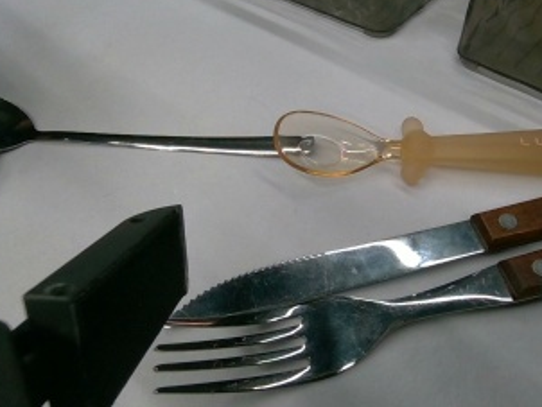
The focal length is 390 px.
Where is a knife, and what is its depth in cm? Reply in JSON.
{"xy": [304, 278], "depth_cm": 12.9}
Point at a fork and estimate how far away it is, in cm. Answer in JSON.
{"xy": [340, 325], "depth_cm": 11.9}
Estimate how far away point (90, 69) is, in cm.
21.1
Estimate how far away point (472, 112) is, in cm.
17.3
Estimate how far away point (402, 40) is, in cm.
20.8
